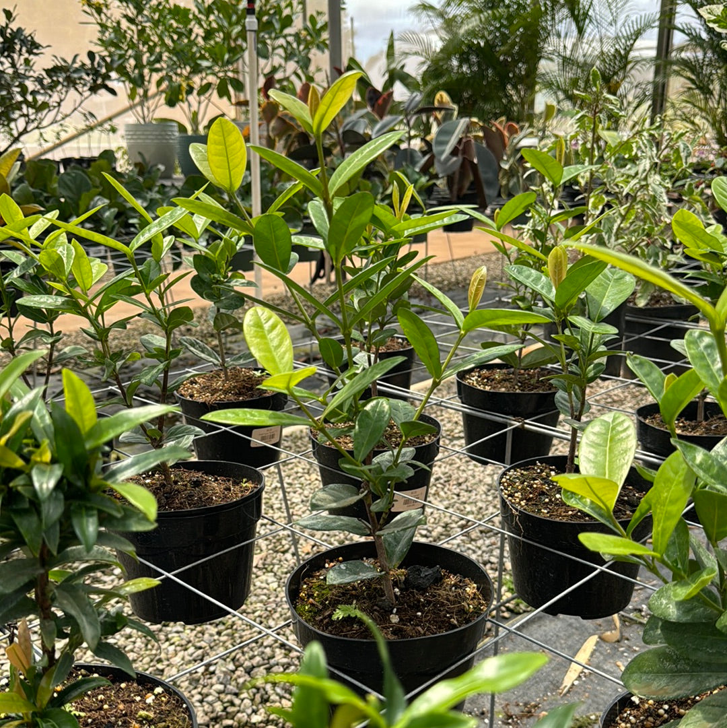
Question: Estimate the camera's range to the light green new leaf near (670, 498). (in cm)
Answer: Approximately 80.1cm.

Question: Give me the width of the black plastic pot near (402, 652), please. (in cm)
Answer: It measures about 15.8cm.

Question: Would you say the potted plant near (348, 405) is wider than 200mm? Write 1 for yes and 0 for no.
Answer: 1

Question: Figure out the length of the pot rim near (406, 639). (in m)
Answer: I'd say 0.168m.

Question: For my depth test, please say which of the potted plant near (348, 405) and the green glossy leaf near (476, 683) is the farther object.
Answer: The potted plant is the more distant one.

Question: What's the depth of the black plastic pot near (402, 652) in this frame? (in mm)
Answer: It's about 984mm away.

